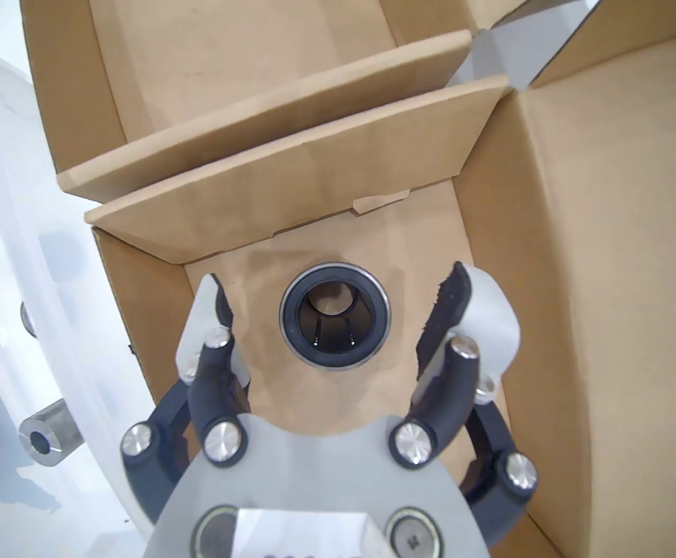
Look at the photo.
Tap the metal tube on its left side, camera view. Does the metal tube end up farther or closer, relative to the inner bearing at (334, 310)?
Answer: Closer.
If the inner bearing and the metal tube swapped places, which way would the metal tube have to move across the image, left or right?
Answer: Right.
